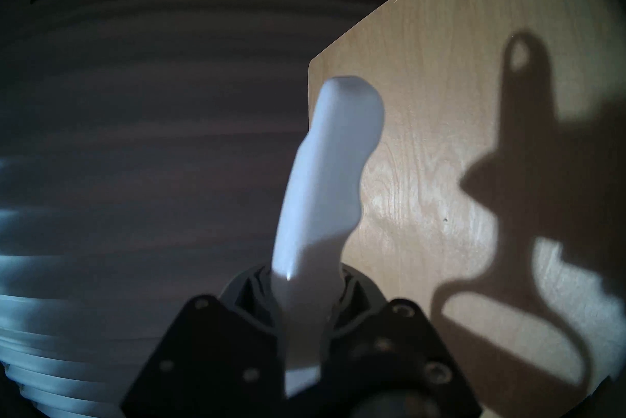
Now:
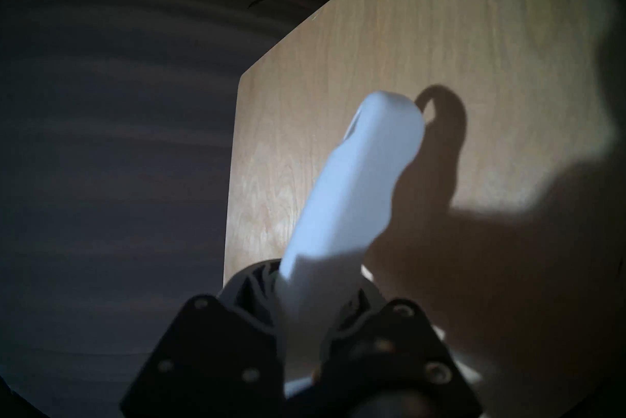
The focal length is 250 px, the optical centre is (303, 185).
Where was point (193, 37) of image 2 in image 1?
[244, 30]
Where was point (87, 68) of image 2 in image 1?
[150, 75]
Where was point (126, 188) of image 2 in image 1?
[203, 181]
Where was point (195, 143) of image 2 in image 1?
[259, 132]
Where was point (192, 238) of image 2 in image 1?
[266, 221]
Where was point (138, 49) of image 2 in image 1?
[195, 50]
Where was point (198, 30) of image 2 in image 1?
[248, 22]
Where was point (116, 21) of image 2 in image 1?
[168, 26]
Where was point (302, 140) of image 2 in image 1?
[398, 117]
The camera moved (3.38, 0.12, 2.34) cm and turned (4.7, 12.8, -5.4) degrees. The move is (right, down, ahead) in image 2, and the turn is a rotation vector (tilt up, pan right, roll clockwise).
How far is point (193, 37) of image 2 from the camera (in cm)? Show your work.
Same point in image 1: (244, 30)
Lens distortion: too large to triangulate
Depth by eye ≈ 80.7 cm
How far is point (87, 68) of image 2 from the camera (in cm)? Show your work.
Same point in image 1: (150, 75)
Lens distortion: too large to triangulate
Depth by eye ≈ 68.4 cm
